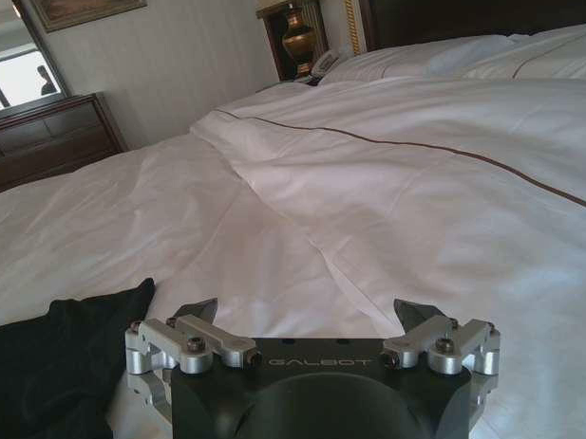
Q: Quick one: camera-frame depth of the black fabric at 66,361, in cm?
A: I'd estimate 41.2 cm.
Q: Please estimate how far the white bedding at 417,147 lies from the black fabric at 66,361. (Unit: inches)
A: That's roughly 18.6 in.
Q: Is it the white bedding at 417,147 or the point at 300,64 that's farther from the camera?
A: Farther: the point at 300,64
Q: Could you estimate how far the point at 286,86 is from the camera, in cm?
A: Maybe 141.1 cm.
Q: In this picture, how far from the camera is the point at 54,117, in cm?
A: 266.0 cm from the camera.
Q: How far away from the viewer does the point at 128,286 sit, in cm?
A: 52.3 cm or so.
